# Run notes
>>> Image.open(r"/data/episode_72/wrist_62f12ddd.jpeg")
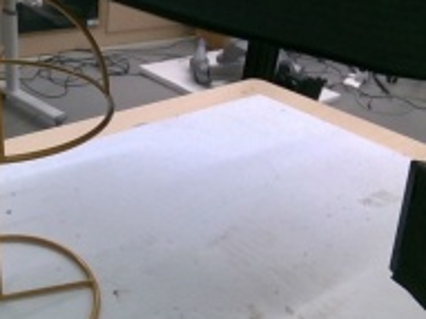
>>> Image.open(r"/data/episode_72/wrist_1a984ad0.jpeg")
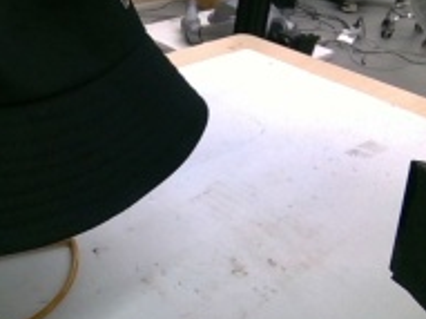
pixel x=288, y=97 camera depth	70.3 centimetres.
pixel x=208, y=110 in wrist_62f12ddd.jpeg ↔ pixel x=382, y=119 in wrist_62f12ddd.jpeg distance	204.3 centimetres.
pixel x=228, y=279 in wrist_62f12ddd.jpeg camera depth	44.9 centimetres.
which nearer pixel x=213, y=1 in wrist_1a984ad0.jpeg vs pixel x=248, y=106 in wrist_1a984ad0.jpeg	Pixel x=248, y=106 in wrist_1a984ad0.jpeg.
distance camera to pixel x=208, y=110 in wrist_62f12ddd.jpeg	78.5 centimetres.
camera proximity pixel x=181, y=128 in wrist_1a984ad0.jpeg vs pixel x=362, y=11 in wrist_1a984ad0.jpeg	Pixel x=181, y=128 in wrist_1a984ad0.jpeg.
